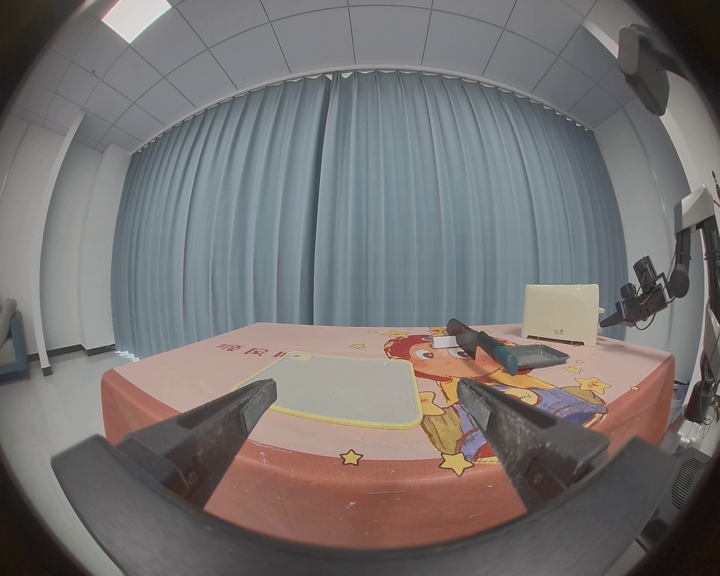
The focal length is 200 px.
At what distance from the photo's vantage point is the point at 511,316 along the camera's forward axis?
1098 mm

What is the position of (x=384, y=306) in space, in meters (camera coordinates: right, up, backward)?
(0.151, -0.114, -1.151)

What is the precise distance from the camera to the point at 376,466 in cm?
12.4

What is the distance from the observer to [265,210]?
1.218 meters

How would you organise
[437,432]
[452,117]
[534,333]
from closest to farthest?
[437,432] < [534,333] < [452,117]

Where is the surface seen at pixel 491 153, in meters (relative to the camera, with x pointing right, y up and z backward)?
(0.989, 0.999, -1.092)

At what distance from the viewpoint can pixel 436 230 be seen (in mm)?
1141

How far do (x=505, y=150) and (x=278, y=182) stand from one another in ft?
5.660

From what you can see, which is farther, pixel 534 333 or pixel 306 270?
pixel 306 270

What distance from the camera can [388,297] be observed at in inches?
45.53

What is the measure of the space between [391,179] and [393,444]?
52.14 inches

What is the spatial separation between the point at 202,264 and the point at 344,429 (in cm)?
168.6

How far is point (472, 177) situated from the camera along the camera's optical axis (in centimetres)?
110.5

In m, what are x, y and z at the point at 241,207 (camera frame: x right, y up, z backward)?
(-0.874, 0.591, -1.239)

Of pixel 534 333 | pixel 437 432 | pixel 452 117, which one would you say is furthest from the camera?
pixel 452 117

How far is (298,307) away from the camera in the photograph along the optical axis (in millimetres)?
1160

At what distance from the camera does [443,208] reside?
3.692ft

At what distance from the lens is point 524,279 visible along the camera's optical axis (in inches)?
42.64

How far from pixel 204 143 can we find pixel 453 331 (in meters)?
2.442

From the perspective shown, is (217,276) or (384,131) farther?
(217,276)

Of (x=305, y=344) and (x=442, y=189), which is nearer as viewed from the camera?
(x=305, y=344)

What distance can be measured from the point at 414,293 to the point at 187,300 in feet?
5.823

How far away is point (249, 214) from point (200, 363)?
1.262 m
